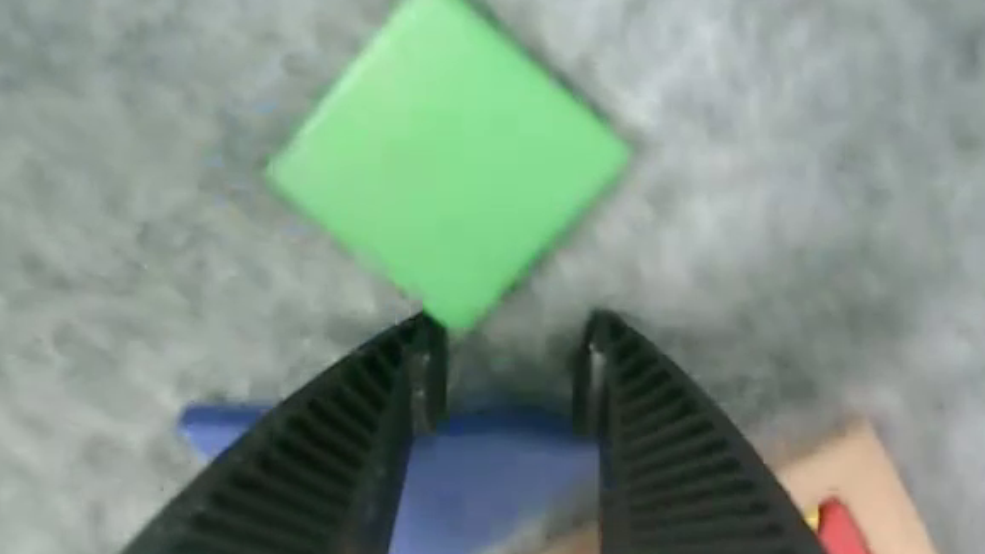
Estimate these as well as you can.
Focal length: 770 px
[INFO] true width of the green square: 35mm.
